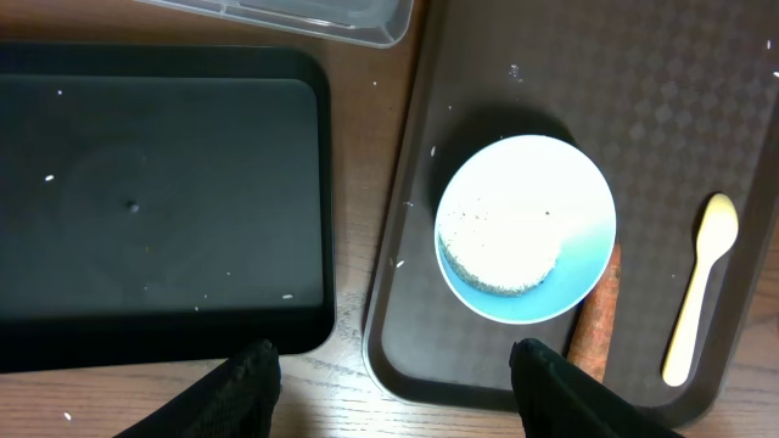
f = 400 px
Forward distance along the gripper's axis, fingertips to the black tray @ [174, 129]? Answer in centimetres. Answer in JSON.
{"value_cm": 18.8}
Distance and direction, both horizontal and vertical, from the gripper's aim to the black tray @ [174, 129]? Answer in centimetres. Answer in JSON. Positive means right and up.
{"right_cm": -14.3, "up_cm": 1.1}
Say whether the bowl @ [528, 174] is left of the gripper. Answer in JSON.
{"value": false}
If the gripper moves 10 cm in the direction it points, is it still short of the bowl, or not? Answer in JSON.
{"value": true}
